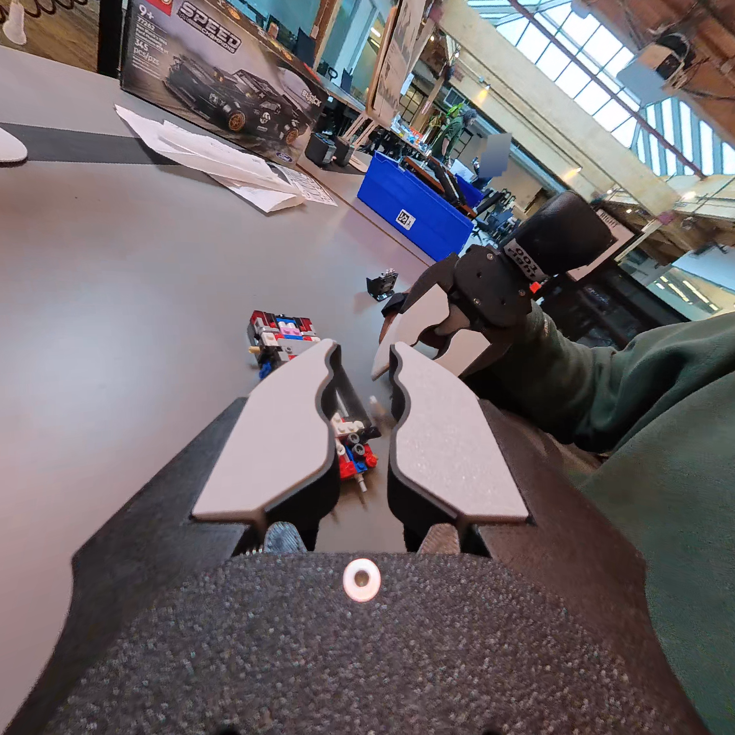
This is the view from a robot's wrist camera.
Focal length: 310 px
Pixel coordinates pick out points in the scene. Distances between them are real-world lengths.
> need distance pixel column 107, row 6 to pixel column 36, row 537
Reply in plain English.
The segment joining pixel column 107, row 6 and pixel column 36, row 537 has a length of 102.9 in.
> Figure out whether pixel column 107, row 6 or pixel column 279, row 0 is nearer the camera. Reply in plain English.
Between pixel column 279, row 0 and pixel column 107, row 6, the one closer to the camera is pixel column 107, row 6.
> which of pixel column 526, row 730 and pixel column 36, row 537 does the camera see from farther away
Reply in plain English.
Looking at pixel column 526, row 730 and pixel column 36, row 537, the one further back is pixel column 36, row 537.
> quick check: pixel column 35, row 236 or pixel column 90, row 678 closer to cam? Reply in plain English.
When pixel column 35, row 236 and pixel column 90, row 678 are compared by distance to the camera, the closer is pixel column 90, row 678.
